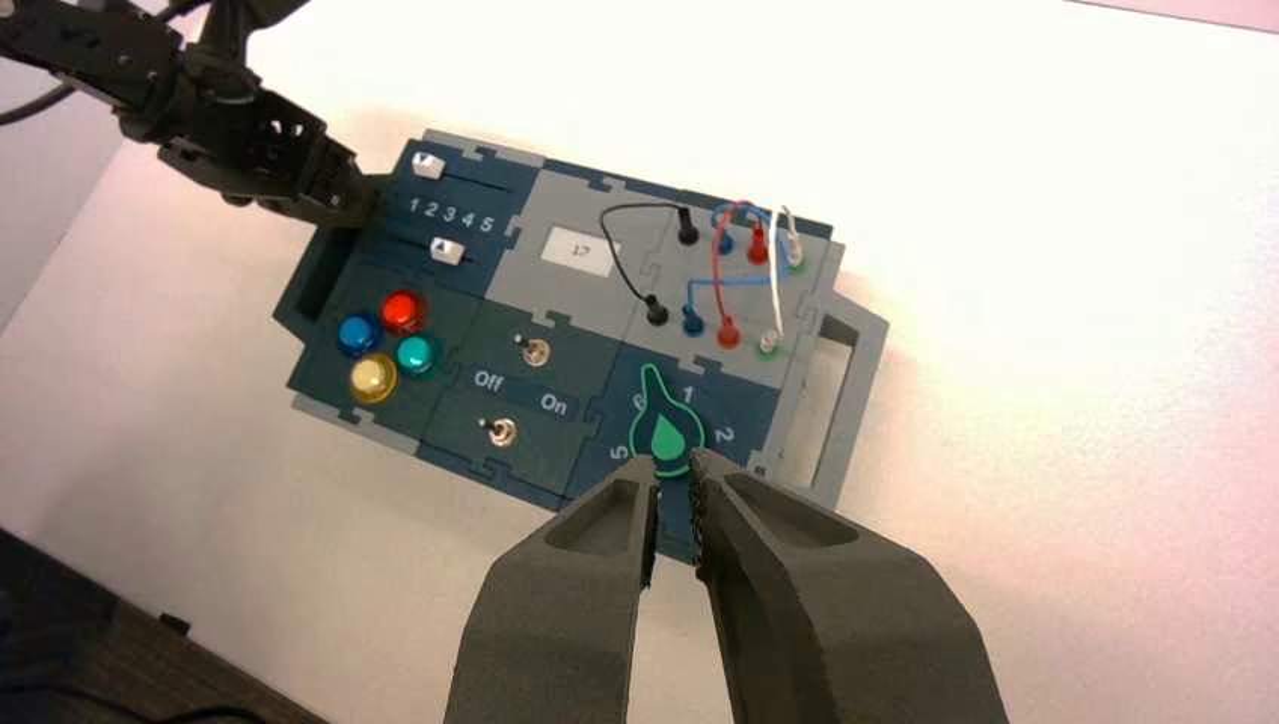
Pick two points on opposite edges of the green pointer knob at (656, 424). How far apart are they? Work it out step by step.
True size ≈ 3.8 cm
Edges: (630, 447), (682, 403)
Apparent size = sqrt((682 - 630)^2 + (447 - 403)^2) = 68 px
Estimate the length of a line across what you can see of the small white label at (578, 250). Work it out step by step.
True size ≈ 4.4 cm
Edges: (547, 241), (611, 260)
Apparent size = sqrt((611 - 547)^2 + (260 - 241)^2) = 67 px
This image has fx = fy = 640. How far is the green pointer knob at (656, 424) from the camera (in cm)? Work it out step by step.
Distance from the camera = focal length * true size / apparent size = 640 * 3.8 / 68 = 35.8 cm
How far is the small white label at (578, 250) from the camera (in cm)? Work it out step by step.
Distance from the camera = focal length * true size / apparent size = 640 * 4.4 / 67 = 42.0 cm
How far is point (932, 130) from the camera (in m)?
0.48
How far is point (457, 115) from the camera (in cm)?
56.9
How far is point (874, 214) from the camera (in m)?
0.47
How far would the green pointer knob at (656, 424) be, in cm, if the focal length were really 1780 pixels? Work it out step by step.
Distance from the camera = focal length * true size / apparent size = 1780 * 3.8 / 68 = 99.5 cm
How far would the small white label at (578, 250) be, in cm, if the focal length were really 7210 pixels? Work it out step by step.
Distance from the camera = focal length * true size / apparent size = 7210 * 4.4 / 67 = 473.5 cm
